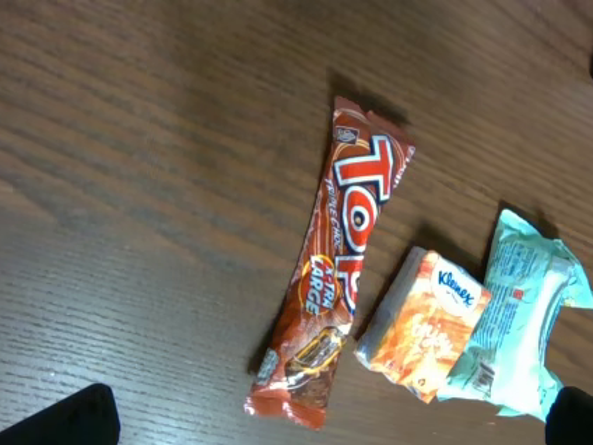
<question>I want a half-size crop that includes the orange Kleenex tissue pack. Which half do I discard, left or right?
1) right
2) left</question>
<answer>2</answer>
<question>If the robot collected items in top-down order as shown in the photo, which of the red snack packet at <371, 154> or the orange Kleenex tissue pack would be collected later?
1) the orange Kleenex tissue pack
2) the red snack packet</question>
<answer>1</answer>
<question>If the image were rotated by two quarter turns, would the orange Kleenex tissue pack sit on the right or left?
1) right
2) left</question>
<answer>2</answer>
